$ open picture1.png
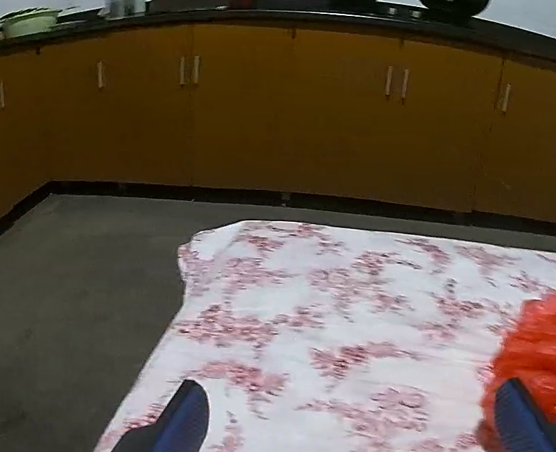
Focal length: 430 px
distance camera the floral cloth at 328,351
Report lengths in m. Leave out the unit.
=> 0.273
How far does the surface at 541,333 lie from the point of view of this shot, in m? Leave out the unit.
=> 0.197
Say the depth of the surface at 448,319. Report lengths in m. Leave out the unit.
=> 0.300
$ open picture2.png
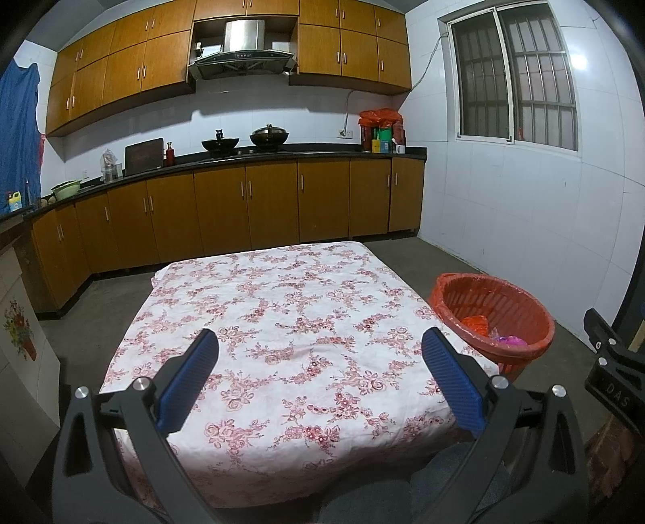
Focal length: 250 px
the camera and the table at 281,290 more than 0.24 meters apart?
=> yes
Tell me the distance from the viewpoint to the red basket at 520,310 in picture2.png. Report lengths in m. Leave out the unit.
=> 0.436
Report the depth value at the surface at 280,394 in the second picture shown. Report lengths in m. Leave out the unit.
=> 0.258
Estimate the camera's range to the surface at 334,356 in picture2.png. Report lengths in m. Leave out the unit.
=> 0.316
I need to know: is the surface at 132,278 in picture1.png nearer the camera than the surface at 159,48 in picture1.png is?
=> yes
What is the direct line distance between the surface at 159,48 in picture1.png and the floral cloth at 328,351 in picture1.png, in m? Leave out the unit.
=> 1.524
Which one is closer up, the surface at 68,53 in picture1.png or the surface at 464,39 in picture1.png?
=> surface at 464,39 in picture1.png
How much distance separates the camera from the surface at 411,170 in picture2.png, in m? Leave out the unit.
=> 1.972
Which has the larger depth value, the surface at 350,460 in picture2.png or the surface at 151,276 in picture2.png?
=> surface at 151,276 in picture2.png
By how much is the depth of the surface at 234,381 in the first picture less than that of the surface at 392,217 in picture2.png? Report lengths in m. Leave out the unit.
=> 1.860
